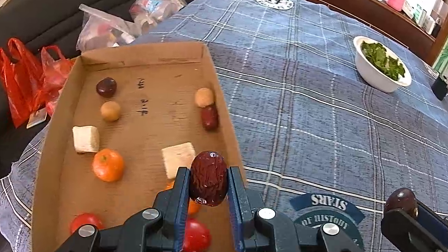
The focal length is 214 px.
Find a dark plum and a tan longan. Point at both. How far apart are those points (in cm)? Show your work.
Dark plum: pixel (106, 87), depth ~ 26.4 cm
Tan longan: pixel (111, 111), depth ~ 23.8 cm
Offset across the image ~ 4.0 cm
Depth offset = 26.4 - 23.8 = 2.6 cm
Straight-line distance = sqrt(offset across the image**2 + depth offset**2) = sqrt(4.0**2 + 2.6**2) = 4.8 cm
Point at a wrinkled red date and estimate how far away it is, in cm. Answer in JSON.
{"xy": [210, 184], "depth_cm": 10.9}
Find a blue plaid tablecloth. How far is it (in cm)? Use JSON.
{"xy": [321, 116], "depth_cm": 27.8}
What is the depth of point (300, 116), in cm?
27.5
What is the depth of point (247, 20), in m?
0.444
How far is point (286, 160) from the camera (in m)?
0.237
